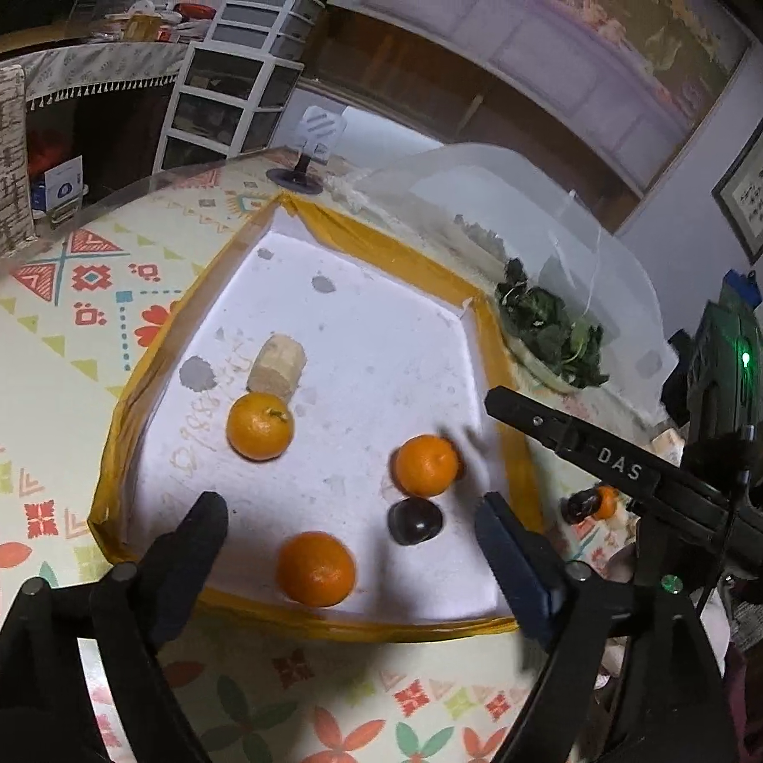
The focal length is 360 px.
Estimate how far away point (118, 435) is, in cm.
11.5
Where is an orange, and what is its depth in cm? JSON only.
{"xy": [314, 563], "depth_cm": 13.4}
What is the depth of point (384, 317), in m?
0.306
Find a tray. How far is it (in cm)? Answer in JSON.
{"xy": [304, 271], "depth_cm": 29.5}
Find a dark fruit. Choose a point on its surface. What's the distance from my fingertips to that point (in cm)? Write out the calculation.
Where the fingertips would meet: pixel (351, 492), depth ≈ 13.1 cm
Dark fruit: pixel (415, 520), depth ≈ 17.6 cm
Forward = object depth − fingertip depth = 17.6 − 13.1 = 4.5 cm
Right of the fingertips ≈ 3.3 cm
Down from the fingertips ≈ 2.8 cm
Straight-line distance = √(forward² + right² + down²) = √(4.5² + 3.3² + 2.8²) = 6.2 cm
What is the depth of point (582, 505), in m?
0.255
